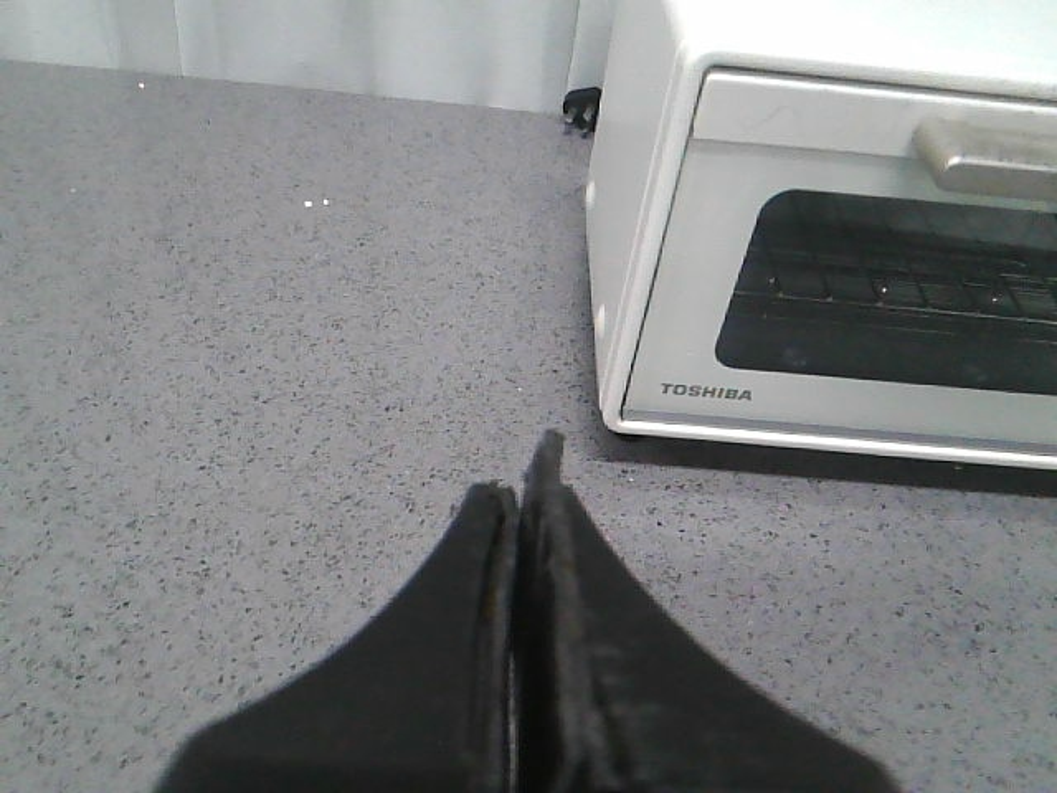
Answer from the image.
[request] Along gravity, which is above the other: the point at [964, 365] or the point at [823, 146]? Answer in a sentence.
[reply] Of the point at [964, 365] and the point at [823, 146], the point at [823, 146] is higher.
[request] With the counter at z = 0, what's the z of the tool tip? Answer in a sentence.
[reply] The tool tip's height over the counter is 0.192m.
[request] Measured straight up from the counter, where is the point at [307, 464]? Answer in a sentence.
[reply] Relative to the counter, the height of the point at [307, 464] is 0.000m.
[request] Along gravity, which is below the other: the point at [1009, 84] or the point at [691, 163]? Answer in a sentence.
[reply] The one that's lower is the point at [691, 163].
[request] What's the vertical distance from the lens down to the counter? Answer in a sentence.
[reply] The lens's height over the counter is 0.293m.
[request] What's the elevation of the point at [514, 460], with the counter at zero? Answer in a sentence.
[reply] Measured up from the counter, the point at [514, 460] is at 0.000m.
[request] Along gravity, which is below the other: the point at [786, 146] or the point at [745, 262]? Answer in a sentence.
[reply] Of the point at [786, 146] and the point at [745, 262], the point at [745, 262] is lower.
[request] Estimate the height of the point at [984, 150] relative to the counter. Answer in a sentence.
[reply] Relative to the counter, the height of the point at [984, 150] is 0.186m.
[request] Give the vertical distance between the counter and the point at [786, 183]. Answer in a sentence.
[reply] Measured up from the counter, the point at [786, 183] is at 0.157m.
